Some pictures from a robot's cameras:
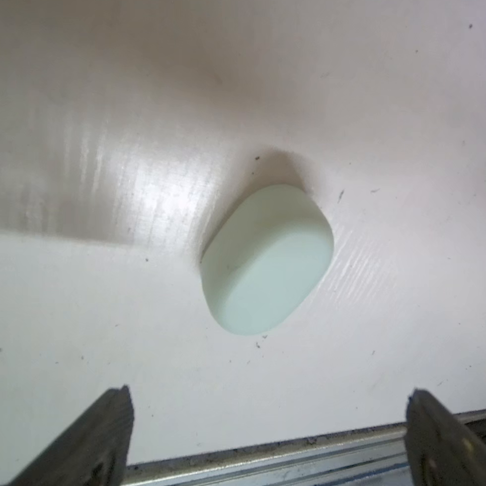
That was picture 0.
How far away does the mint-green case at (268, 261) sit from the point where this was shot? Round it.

0.12 m

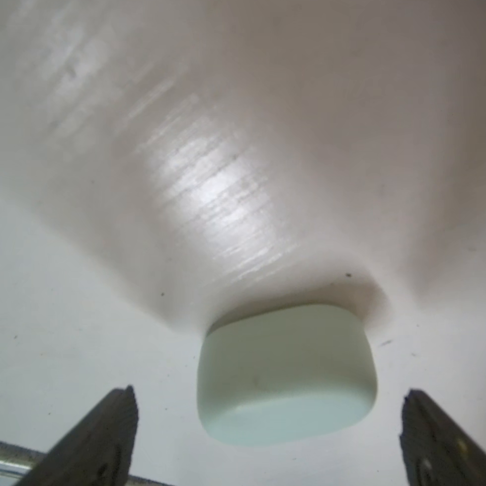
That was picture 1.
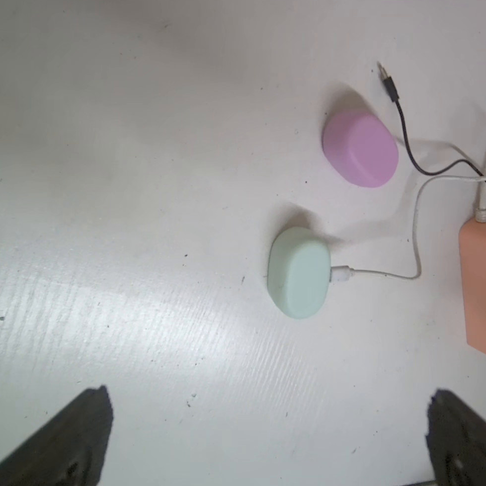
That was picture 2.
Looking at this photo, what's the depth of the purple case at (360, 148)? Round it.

0.22 m

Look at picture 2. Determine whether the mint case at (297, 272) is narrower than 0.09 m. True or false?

True

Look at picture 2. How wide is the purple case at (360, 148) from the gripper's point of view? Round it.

0.04 m

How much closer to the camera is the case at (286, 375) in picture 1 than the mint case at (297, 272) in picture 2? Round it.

0.13 m

